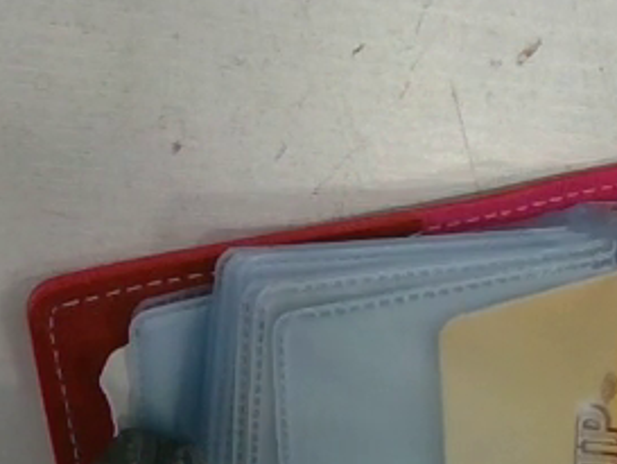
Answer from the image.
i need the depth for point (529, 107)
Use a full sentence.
Point (529, 107) is at a depth of 0.151m.

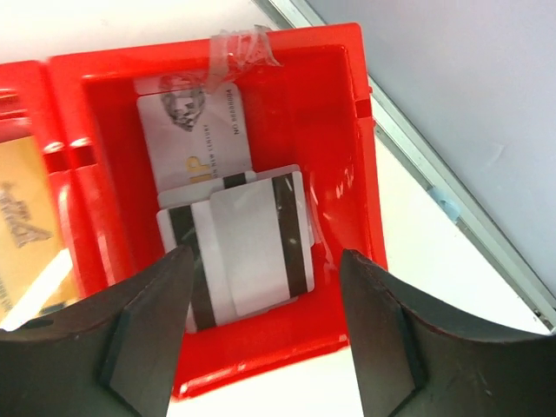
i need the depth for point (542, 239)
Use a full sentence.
Point (542, 239) is at a depth of 0.292m.

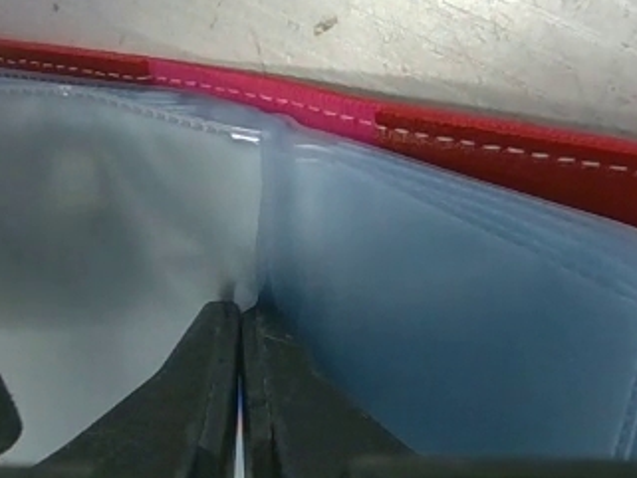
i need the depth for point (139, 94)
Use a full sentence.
Point (139, 94) is at a depth of 0.138m.

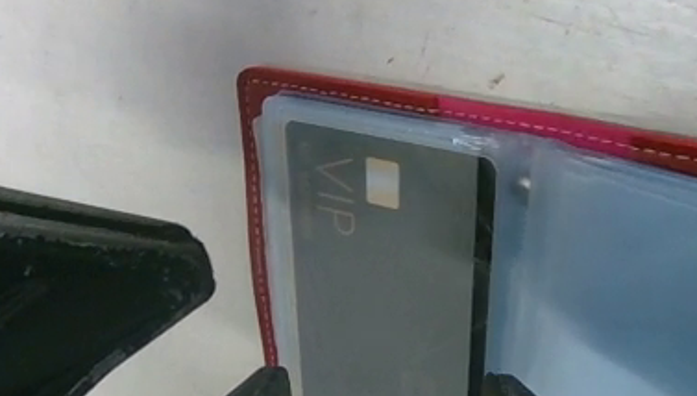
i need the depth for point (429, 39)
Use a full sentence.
Point (429, 39) is at a depth of 0.175m.

